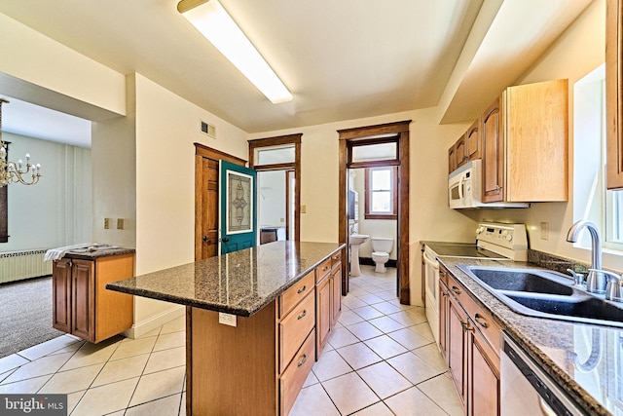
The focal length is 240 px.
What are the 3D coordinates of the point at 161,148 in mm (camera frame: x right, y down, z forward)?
(-1691, -668, 2658)

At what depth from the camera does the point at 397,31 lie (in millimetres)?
1809

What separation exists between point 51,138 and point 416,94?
6237mm

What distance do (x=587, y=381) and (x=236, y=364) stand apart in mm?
1346

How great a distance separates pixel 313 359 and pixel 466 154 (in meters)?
2.35

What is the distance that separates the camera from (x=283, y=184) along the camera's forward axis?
20.3 ft

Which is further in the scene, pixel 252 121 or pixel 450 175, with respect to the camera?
pixel 252 121

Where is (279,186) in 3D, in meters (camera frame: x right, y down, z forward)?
(-0.83, -0.56, 6.21)

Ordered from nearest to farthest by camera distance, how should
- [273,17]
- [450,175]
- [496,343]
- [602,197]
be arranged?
1. [496,343]
2. [602,197]
3. [273,17]
4. [450,175]

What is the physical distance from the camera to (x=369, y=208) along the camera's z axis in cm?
537

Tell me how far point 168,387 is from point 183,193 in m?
2.00

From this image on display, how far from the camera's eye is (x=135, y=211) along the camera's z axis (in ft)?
7.84

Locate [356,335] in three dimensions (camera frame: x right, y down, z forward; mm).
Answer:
(458, 1289, 2391)

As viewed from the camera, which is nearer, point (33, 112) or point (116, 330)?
point (116, 330)

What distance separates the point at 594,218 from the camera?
1351 mm

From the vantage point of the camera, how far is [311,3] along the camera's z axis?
156 centimetres

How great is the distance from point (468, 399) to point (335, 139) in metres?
3.18

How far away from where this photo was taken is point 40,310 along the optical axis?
2955 mm

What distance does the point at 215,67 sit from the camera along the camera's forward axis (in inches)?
89.5

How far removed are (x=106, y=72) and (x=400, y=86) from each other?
2987mm

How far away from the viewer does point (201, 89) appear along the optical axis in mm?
2682

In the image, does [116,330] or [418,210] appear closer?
[116,330]

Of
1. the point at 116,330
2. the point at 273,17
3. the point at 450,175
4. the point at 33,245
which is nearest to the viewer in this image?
the point at 273,17
